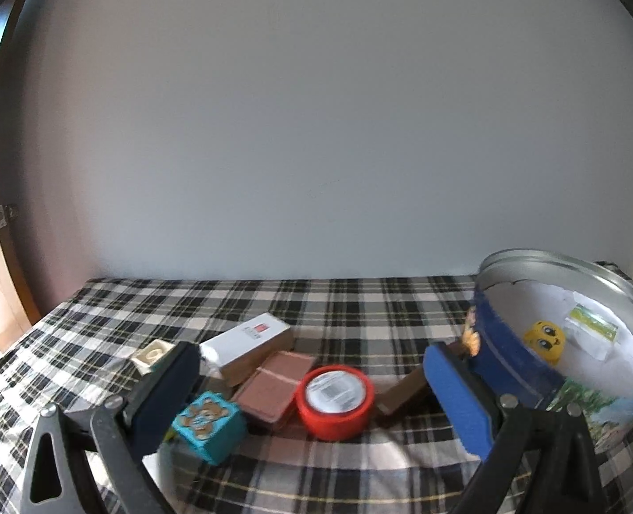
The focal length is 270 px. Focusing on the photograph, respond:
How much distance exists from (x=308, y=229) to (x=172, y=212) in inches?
8.49

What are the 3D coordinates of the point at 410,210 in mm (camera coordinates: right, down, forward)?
(126, -63, 346)

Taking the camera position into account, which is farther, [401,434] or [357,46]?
[357,46]

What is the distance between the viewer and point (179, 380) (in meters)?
0.080

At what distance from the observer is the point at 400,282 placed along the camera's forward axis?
36.4 centimetres

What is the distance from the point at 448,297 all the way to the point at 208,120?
40.3 centimetres

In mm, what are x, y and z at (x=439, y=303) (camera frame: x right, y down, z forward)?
(152, 56, 306)

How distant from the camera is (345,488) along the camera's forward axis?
0.395 feet

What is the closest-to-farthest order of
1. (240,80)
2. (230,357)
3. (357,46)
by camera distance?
(230,357)
(357,46)
(240,80)

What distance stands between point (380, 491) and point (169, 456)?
14.8 cm

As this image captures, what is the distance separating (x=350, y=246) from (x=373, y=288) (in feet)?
0.218

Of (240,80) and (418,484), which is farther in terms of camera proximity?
(240,80)

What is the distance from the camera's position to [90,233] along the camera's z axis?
40.8 cm

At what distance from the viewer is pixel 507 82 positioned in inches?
9.96

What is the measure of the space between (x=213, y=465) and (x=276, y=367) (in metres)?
0.096

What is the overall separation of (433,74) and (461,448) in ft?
1.313

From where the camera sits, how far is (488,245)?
350mm

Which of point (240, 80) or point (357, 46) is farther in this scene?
point (240, 80)

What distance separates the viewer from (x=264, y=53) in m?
0.284

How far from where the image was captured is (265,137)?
1.080 feet

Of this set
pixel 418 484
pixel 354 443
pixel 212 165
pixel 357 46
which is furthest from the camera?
pixel 212 165

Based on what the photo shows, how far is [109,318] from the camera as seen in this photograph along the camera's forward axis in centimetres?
30.3

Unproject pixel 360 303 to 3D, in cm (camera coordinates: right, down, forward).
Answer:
(5.3, 5.6, 32.3)
